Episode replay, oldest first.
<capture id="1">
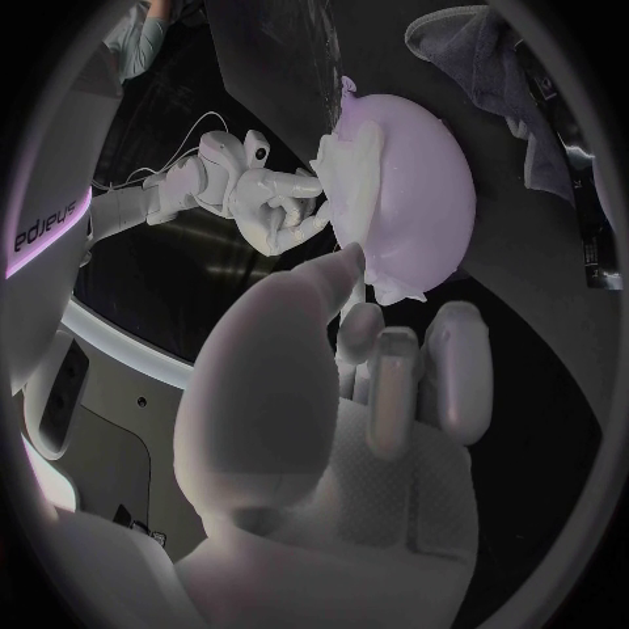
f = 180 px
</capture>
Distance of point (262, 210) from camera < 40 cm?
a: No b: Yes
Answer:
b
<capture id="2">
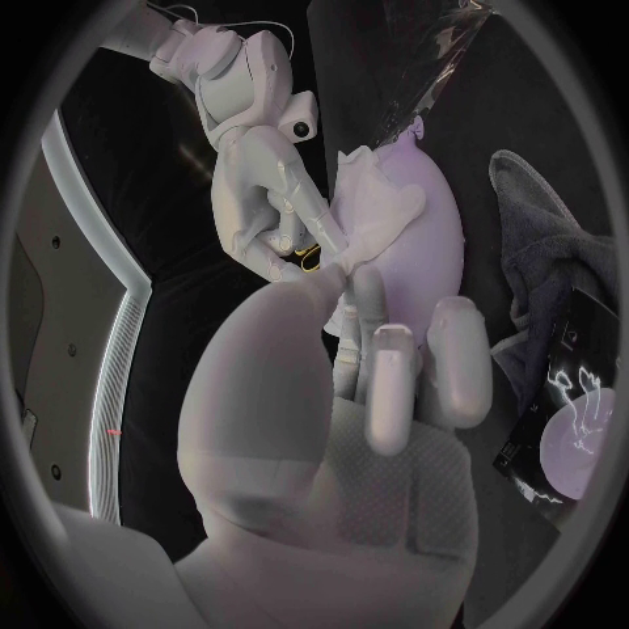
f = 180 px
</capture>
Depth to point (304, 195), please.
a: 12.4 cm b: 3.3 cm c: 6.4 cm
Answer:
a
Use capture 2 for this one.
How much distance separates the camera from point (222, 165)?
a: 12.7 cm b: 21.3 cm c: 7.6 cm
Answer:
a
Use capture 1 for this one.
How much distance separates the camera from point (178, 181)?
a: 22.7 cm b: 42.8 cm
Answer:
a
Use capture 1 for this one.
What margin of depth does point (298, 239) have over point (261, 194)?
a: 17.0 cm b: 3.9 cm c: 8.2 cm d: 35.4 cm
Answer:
b
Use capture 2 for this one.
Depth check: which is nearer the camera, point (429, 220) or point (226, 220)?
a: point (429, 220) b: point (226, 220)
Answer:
a
